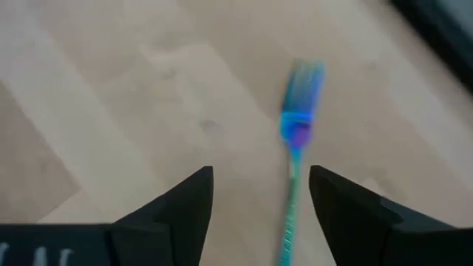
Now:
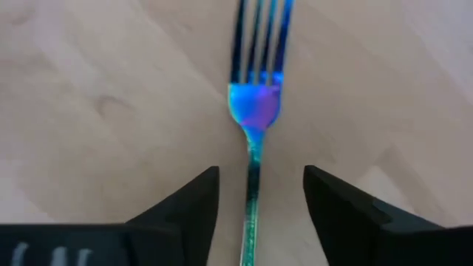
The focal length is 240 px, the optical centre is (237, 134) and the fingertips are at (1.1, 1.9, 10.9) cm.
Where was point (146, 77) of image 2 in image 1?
[231, 110]
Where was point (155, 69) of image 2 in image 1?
[236, 106]
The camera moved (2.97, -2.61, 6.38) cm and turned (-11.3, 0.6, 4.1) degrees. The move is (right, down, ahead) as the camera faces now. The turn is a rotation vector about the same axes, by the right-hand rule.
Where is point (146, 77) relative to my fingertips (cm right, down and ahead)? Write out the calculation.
Same point in image 1: (231, 110)
Lens distortion: small
Corrected for the turn = (231, 110) rotated by (11.3, -0.6, -4.1) degrees = (225, 61)
Disparity in x = 225 - 146 = 79 px
Pixels from centre = 225 - 237 = -12 px
Depth = (focal length * move right - pixels from centre * move ahead) / disparity = (240 * 2.97 - (-12) * 6.38) / 79 = (712.8 - (-76.56)) / 79 = 789.36 / 79 = 10.0 cm
Right of the camera = (x - centre x) * depth / focal length = (146 - 237) * 10.0 / 240 = -3.8 cm
Down from the camera = (y - centre y) * depth / focal length = (77 - 134) * 10.0 / 240 = -2.4 cm
From the fingertips = (right, down, depth) - fingertips = (-3.8, -2.4, 10.0) - (1.1, 1.9, 10.9) = (-4.9, -4.3, -0.9) cm
Between the fingers? no
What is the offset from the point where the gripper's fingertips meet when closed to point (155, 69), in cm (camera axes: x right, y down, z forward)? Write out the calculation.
Same point in image 1: (236, 106)
Lens distortion: small
Corrected for the turn = (236, 106) rotated by (11.3, -0.6, -4.1) degrees = (230, 57)
Disparity in x = 230 - 155 = 75 px
Pixels from centre = 230 - 237 = -7 px
Depth = (focal length * move right - pixels from centre * move ahead) / disparity = (240 * 2.97 - (-7) * 6.38) / 75 = (712.8 - (-44.66)) / 75 = 757.46 / 75 = 10.1 cm
Right of the camera = (x - centre x) * depth / focal length = (155 - 237) * 10.1 / 240 = -3.5 cm
Down from the camera = (y - centre y) * depth / focal length = (69 - 134) * 10.1 / 240 = -2.7 cm
From the fingertips = (right, down, depth) - fingertips = (-3.5, -2.7, 10.1) - (1.1, 1.9, 10.9) = (-4.6, -4.6, -0.8) cm
Between the fingers? no
